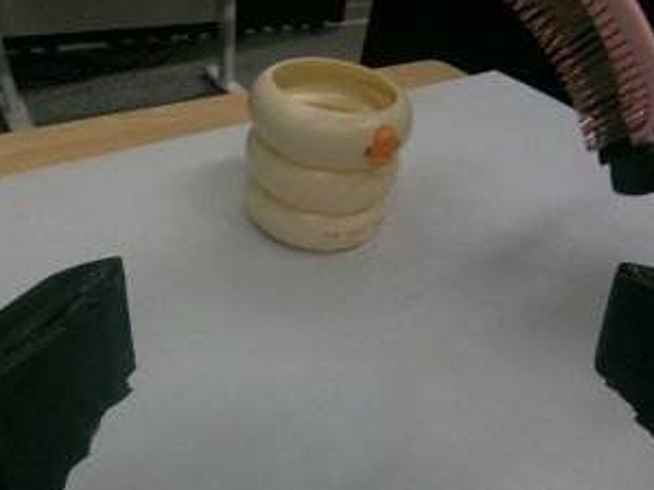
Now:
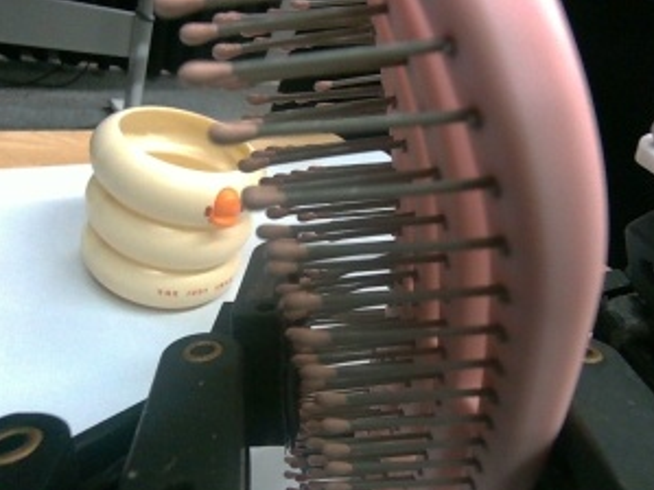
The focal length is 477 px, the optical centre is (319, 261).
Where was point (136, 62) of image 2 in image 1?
[225, 25]
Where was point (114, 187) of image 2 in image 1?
[277, 138]
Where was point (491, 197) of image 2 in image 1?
moved
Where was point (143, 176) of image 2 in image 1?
[305, 124]
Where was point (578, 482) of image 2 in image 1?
out of view
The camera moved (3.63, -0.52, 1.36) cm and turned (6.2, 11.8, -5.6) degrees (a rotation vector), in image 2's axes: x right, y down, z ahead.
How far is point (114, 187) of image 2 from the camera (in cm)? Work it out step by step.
Same point in image 1: (277, 138)
Lens distortion: small
Corrected for the turn = (277, 138) rotated by (-6.2, -11.8, 5.6) degrees = (187, 180)
Disparity in x = 187 − 114 = 73 px
Pixels from centre = 187 − 319 = -132 px
Depth = (focal length × move right − pixels from centre × move ahead) ÷ disparity = (477 × 3.63 − (-132) × 1.36) ÷ 73 = (1731.51 − (-179.52)) ÷ 73 = 1911.03 ÷ 73 = 26.2 cm
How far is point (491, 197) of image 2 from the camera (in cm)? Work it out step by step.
Same point in image 1: it moved, so can't triangulate
Depth ≈ 5.5 cm
